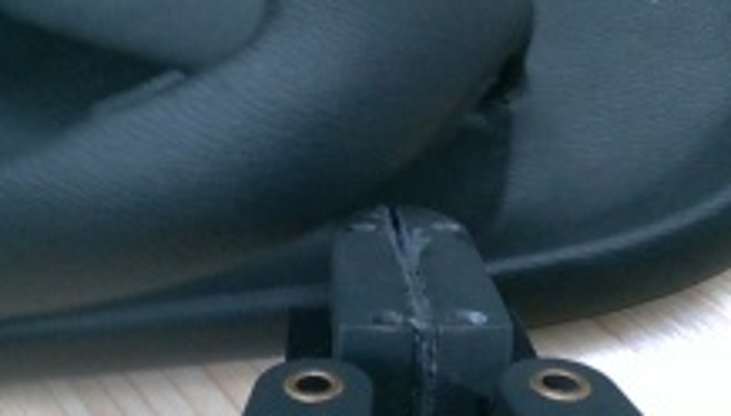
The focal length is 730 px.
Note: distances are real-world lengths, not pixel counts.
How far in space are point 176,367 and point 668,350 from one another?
0.084 m

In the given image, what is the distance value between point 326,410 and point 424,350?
14 mm

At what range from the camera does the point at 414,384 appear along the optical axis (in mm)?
78

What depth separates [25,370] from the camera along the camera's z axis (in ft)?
0.441

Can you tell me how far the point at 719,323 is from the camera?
0.394 ft

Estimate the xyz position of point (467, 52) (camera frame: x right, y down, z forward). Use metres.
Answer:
(0.015, -0.023, 0.108)

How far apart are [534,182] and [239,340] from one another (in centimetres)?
5.2

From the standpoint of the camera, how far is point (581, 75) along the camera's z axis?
0.129 meters

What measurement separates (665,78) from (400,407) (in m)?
0.076

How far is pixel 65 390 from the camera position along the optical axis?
0.450 feet

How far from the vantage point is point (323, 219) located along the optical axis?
10.5 cm

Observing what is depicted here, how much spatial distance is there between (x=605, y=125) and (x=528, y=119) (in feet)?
0.042

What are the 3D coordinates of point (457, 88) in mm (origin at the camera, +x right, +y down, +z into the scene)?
(13, -17, 107)

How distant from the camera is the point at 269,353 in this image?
11.6 cm

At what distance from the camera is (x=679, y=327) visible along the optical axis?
0.378ft

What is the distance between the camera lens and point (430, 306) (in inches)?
3.17

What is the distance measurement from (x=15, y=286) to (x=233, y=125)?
0.041 metres

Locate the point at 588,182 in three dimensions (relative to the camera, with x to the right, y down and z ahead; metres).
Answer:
(0.033, -0.004, 0.112)
